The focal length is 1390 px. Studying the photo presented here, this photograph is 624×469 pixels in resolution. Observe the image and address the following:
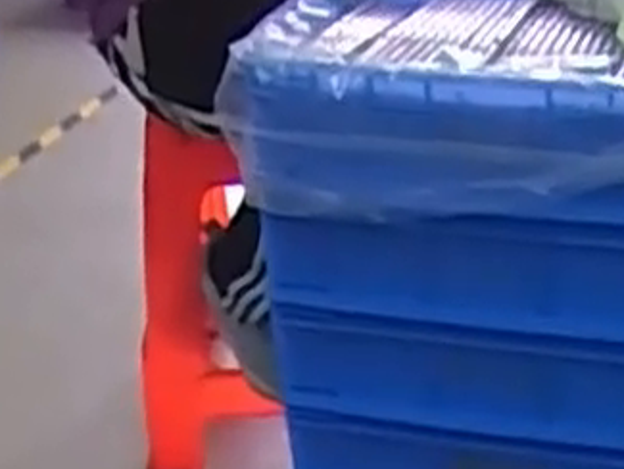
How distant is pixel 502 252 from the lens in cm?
106.7

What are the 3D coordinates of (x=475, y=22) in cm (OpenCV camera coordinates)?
(14.0, -18.1, 118.7)

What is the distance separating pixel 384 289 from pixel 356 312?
0.134 feet

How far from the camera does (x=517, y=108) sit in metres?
1.015

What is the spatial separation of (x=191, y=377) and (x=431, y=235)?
78.6cm

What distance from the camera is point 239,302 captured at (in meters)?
1.661

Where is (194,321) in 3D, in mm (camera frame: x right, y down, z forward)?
(-150, 114, 1825)

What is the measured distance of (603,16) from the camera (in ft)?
3.764

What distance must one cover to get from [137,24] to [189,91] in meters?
0.095

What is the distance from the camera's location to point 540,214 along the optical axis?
3.352 feet

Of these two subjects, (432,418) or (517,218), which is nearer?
(517,218)

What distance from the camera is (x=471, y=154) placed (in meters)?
1.027

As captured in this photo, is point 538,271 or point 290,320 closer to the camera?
point 538,271

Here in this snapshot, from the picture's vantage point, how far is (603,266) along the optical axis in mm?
1037

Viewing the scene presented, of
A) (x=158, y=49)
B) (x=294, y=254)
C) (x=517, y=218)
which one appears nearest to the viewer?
(x=517, y=218)

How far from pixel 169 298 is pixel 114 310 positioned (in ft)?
0.720

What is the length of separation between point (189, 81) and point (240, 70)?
0.418 m

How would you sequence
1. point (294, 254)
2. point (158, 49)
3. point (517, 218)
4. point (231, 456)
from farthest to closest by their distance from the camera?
point (231, 456), point (158, 49), point (294, 254), point (517, 218)

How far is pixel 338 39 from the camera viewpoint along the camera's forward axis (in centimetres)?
120.5

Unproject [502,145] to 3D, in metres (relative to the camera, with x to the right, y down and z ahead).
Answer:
(0.141, -0.066, 1.023)

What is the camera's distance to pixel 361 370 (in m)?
1.184

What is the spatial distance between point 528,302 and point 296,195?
0.205 metres
